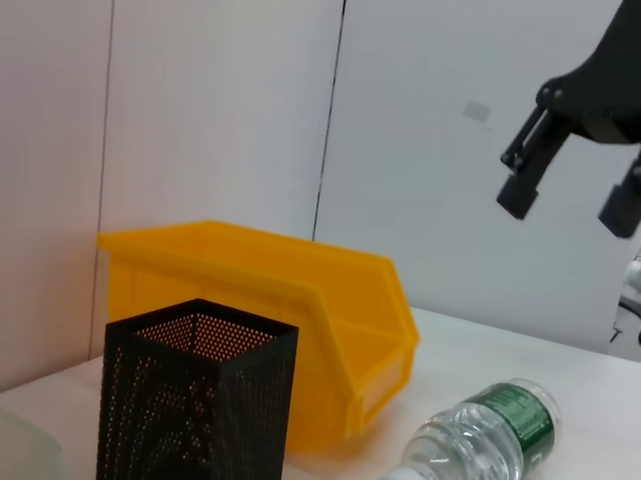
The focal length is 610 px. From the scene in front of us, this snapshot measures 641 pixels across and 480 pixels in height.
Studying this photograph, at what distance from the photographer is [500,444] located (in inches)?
14.42

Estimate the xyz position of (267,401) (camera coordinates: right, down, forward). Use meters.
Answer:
(-0.023, 0.080, 0.308)

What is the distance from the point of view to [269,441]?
0.32m

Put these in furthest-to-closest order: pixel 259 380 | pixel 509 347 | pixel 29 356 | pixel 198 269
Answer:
1. pixel 509 347
2. pixel 29 356
3. pixel 198 269
4. pixel 259 380

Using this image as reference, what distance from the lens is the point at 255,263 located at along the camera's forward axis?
0.53 m

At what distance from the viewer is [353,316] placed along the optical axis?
19.62 inches

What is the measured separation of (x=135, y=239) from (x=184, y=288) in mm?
77

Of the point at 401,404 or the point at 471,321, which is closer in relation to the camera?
the point at 401,404

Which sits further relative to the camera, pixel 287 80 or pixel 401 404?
pixel 287 80

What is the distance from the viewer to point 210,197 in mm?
638

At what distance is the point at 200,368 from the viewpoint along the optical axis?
10.66 inches

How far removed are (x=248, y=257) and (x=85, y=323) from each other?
0.485 feet

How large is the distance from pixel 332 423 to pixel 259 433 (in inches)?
3.41

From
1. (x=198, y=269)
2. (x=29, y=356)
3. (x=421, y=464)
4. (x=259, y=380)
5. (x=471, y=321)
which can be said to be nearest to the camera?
(x=259, y=380)

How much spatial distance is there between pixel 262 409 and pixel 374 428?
179mm

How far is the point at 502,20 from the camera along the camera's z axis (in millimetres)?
738

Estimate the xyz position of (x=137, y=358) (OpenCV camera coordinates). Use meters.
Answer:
(-0.082, 0.055, 0.287)

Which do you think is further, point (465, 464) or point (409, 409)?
point (409, 409)

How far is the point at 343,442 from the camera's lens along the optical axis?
0.43m

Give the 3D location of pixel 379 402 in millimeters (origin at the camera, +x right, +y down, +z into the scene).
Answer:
(45, 112, 426)

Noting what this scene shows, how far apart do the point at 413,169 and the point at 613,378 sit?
34.1 cm

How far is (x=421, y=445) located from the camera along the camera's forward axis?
35.3 cm

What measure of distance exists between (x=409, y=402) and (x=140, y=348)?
292 millimetres
